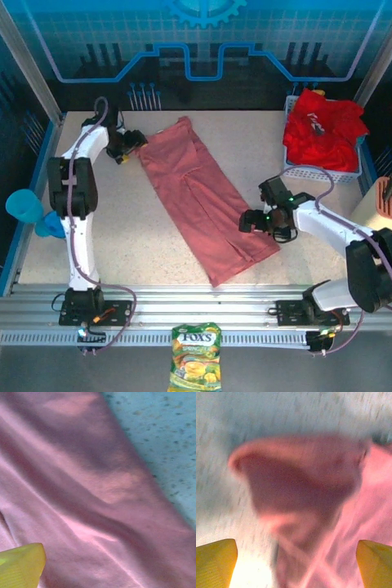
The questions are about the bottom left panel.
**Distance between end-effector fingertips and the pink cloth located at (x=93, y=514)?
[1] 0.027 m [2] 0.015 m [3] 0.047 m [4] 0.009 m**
3

